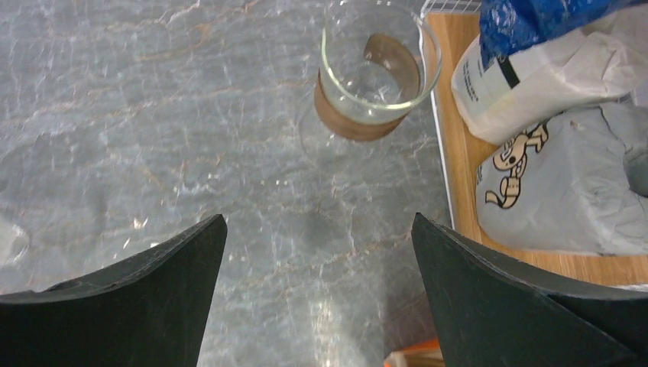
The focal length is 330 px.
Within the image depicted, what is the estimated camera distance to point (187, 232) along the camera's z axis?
0.121 metres

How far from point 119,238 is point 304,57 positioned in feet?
0.786

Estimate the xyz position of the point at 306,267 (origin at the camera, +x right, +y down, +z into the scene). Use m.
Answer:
(-0.014, 0.074, 0.289)

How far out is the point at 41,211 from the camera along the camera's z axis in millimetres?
273

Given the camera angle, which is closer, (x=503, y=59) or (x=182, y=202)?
(x=503, y=59)

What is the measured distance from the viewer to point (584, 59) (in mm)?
219

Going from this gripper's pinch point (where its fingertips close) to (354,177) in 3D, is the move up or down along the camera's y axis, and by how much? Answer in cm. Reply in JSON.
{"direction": "up", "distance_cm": 2.4}

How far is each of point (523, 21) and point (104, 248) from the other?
32.3 cm

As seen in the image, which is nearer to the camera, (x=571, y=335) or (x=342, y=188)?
(x=571, y=335)

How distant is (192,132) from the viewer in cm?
30.3

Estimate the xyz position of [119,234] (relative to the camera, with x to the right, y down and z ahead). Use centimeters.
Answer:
(-17.2, 4.2, 27.7)

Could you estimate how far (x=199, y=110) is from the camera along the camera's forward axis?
309 mm

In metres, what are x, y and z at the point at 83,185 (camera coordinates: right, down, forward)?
(-0.206, 0.001, 0.282)

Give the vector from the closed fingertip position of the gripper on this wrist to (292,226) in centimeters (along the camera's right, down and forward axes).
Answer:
(-2.5, 2.0, 14.6)

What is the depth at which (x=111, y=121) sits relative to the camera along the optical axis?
11.67 inches

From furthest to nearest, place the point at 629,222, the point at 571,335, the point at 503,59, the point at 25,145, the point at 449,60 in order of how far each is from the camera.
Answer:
1. the point at 449,60
2. the point at 25,145
3. the point at 503,59
4. the point at 629,222
5. the point at 571,335

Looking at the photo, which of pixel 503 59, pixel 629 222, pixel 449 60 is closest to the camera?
pixel 629 222

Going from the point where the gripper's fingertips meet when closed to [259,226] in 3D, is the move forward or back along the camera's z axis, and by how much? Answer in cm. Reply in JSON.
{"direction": "forward", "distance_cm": 14.3}

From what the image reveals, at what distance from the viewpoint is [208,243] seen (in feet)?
0.421

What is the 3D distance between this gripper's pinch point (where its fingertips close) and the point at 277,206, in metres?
0.154

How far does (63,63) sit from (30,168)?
0.102m

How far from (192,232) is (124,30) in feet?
0.972

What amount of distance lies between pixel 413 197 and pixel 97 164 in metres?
0.287

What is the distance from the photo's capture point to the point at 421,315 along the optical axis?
292 millimetres

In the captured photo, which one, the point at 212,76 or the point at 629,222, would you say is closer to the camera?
the point at 629,222

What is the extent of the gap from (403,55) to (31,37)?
0.339 metres

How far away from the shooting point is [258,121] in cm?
31.3
